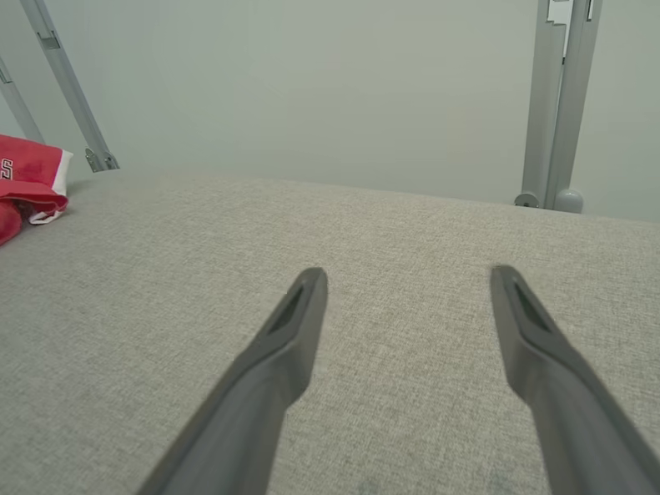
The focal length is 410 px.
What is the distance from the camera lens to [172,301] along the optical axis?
271mm

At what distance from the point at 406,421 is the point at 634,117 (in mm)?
528

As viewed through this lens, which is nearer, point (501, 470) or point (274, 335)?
point (274, 335)

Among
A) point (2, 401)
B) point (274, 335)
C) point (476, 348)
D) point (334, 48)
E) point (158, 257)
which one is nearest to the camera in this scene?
point (274, 335)

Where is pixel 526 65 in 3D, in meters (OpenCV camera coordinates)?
(0.257, -0.239, 0.503)

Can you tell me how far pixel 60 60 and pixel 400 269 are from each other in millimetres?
1030

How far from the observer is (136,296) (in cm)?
28.1

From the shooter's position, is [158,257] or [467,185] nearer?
[158,257]

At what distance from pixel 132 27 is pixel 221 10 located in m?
0.23

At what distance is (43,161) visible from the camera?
47.4cm

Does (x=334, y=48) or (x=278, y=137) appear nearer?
(x=334, y=48)

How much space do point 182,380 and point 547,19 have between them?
0.55m

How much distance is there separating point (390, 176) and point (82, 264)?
1.592 feet

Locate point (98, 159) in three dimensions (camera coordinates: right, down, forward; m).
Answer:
(-0.549, -0.211, 1.072)

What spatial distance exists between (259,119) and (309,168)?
12.4 cm

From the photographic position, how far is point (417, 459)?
155 millimetres

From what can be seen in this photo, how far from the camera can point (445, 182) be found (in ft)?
2.13

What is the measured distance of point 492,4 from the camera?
0.49 meters

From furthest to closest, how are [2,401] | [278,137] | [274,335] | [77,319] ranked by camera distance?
[278,137]
[77,319]
[2,401]
[274,335]

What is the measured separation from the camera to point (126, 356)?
0.776 feet

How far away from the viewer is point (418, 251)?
0.893ft

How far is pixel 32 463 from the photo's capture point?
19.3 cm

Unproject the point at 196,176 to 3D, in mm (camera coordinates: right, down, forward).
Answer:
(-146, -79, 485)
